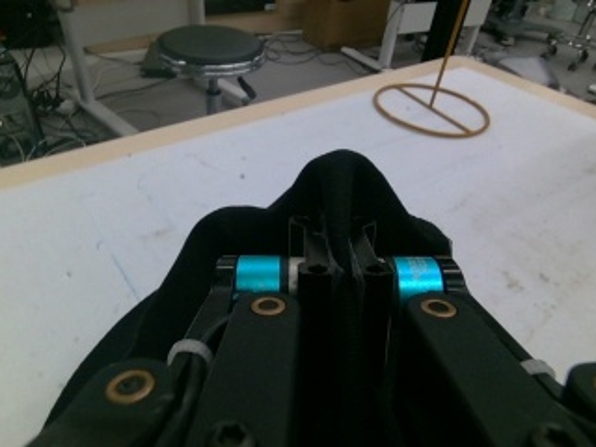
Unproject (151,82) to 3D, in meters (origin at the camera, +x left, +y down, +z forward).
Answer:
(0.727, -0.700, 1.977)

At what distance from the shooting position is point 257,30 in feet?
8.704

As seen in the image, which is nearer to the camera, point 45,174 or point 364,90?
point 45,174

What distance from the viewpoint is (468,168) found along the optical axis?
455 mm

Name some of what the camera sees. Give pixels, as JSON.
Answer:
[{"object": "hat", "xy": [351, 190]}]

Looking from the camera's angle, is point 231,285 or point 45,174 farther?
point 45,174

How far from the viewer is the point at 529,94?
0.650m

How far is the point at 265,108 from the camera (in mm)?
525

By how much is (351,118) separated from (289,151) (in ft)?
0.399

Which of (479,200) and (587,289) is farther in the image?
(479,200)

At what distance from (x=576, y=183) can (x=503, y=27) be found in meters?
3.349

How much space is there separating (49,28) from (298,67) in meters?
1.367

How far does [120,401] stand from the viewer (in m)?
0.053

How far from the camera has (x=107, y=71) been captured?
2025mm

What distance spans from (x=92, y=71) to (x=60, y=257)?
81.68 inches

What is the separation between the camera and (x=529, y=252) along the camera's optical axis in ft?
1.171

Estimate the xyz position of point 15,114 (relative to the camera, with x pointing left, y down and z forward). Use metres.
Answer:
(0.954, -0.369, 1.325)

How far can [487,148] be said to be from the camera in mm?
497
